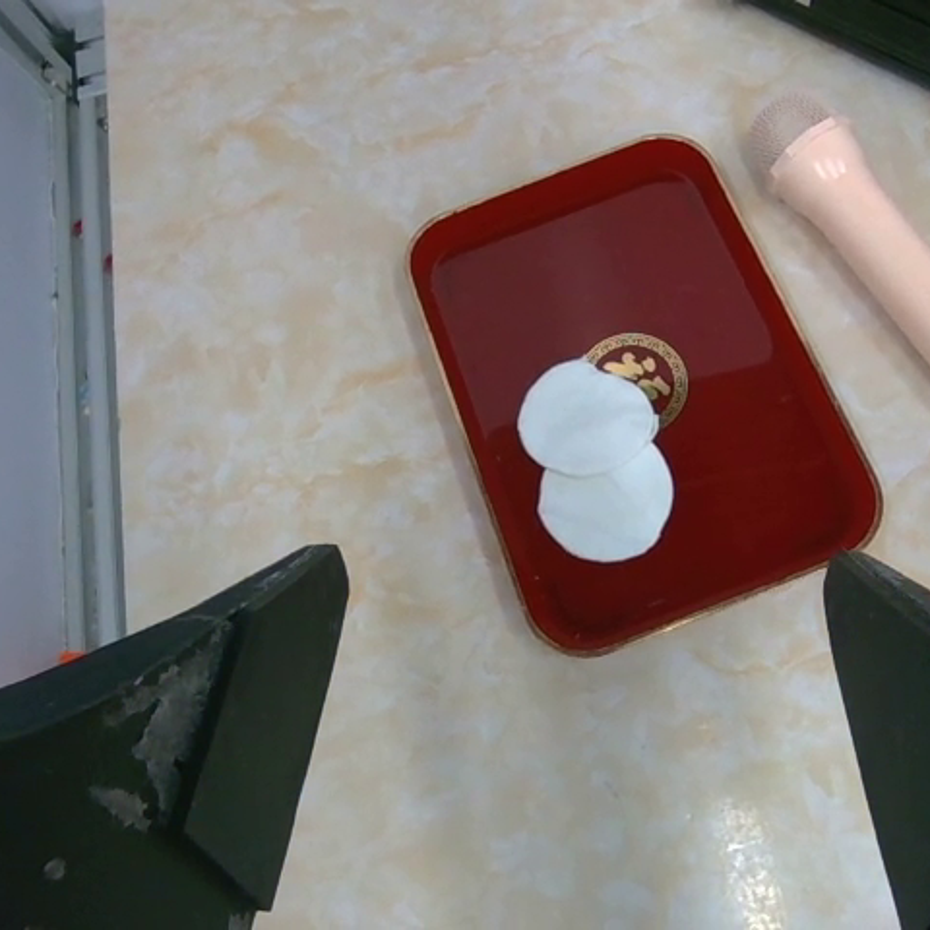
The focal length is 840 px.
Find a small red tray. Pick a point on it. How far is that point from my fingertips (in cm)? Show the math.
Where the fingertips would meet: at (577, 574), depth ≈ 14.9 cm
Small red tray: at (601, 266), depth ≈ 43.7 cm
Ahead = object depth - fingertip depth = 43.7 - 14.9 = 28.8 cm
Right of the fingertips ≈ 1.2 cm
Down from the fingertips ≈ -12.3 cm
Total distance = √(ahead² + right² + down²) = √(28.8² + 1.2² + (-12.3)²) = 31.3 cm
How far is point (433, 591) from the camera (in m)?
0.397
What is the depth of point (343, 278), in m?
0.455
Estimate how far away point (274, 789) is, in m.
0.118
